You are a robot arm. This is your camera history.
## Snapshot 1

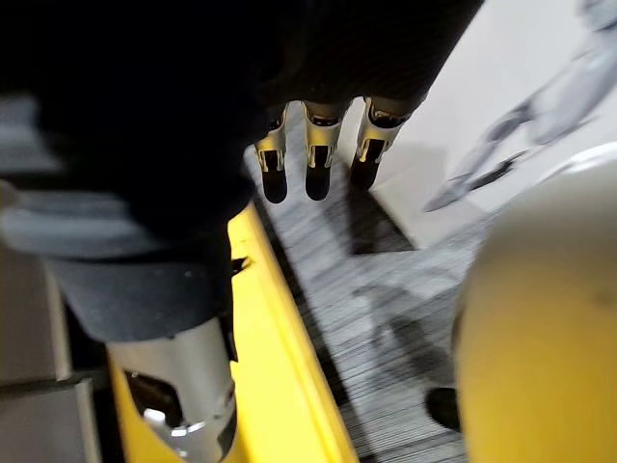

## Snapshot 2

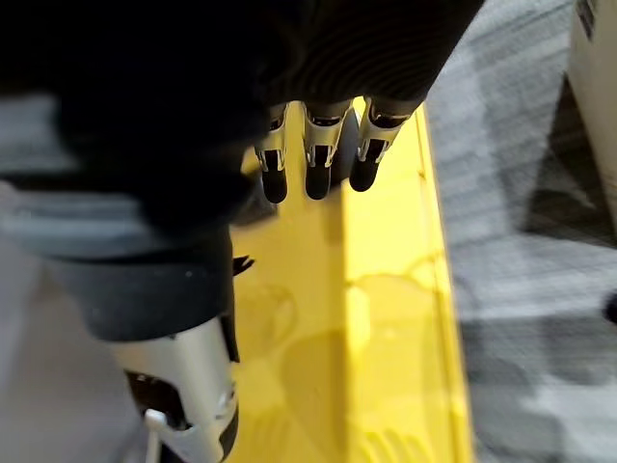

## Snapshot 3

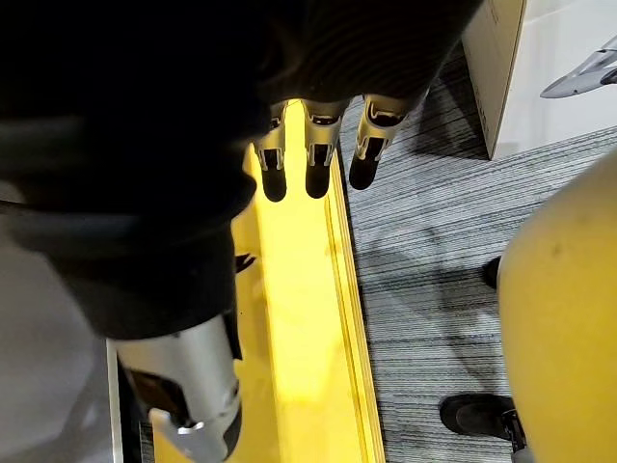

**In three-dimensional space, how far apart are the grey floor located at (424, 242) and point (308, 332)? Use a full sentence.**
Point (308, 332) lies at a distance from the grey floor located at (424, 242) of about 284 millimeters.

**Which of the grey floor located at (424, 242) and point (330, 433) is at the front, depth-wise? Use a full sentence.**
Comparing the grey floor located at (424, 242) and point (330, 433), the smaller distance from the camera belongs to point (330, 433).

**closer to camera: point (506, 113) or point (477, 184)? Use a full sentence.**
Of point (506, 113) and point (477, 184), the camera is closer to point (506, 113).

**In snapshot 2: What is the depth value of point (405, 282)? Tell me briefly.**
Point (405, 282) has a depth from the camera of 404 millimeters.

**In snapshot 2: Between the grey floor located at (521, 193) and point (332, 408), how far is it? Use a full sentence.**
Point (332, 408) and the grey floor located at (521, 193) sit about 475 millimeters from each other.

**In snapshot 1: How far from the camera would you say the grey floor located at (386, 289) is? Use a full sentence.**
The grey floor located at (386, 289) is at a depth of 559 millimeters.

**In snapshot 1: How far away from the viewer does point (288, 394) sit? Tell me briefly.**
The camera is separated from point (288, 394) by 422 millimeters.

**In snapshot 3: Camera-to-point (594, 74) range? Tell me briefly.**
The camera sees point (594, 74) at a depth of 285 millimeters.

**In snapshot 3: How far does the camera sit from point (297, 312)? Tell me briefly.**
In camera coordinates, point (297, 312) has a depth of 451 millimeters.

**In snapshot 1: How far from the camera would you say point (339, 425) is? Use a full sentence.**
Judging by eye, point (339, 425) is 437 millimeters from the camera.

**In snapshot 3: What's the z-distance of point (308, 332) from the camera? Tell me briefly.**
Measured from the camera, point (308, 332) is 438 millimeters away.

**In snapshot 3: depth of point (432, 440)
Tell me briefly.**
The camera sees point (432, 440) at a depth of 531 millimeters.

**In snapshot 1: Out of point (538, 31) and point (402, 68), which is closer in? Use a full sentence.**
Measured from the camera, the closer of point (538, 31) and point (402, 68) is point (402, 68).

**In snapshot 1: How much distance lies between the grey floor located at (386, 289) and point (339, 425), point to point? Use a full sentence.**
The distance separating the grey floor located at (386, 289) and point (339, 425) is roughly 246 millimeters.

